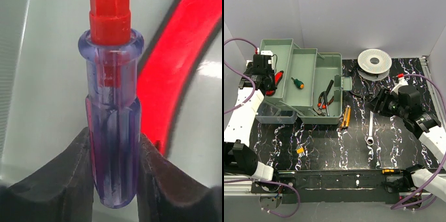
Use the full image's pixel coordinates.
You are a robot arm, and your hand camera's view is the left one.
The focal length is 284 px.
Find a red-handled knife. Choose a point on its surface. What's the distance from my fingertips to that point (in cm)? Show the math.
Where the fingertips would meet: pixel (115, 137), depth ≈ 14.9 cm
Red-handled knife: pixel (188, 42), depth ≈ 15.3 cm
Ahead = object depth - fingertip depth = 15.3 - 14.9 = 0.4 cm
Right of the fingertips ≈ 3.9 cm
Down from the fingertips ≈ -5.1 cm
Distance = sqrt(ahead^2 + right^2 + down^2) = sqrt(0.4^2 + 3.9^2 + (-5.1)^2) = 6.4 cm
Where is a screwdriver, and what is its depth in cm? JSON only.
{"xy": [113, 107], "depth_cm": 10.2}
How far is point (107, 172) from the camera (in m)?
0.119
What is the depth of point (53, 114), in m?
0.195
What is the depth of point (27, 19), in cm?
19.4
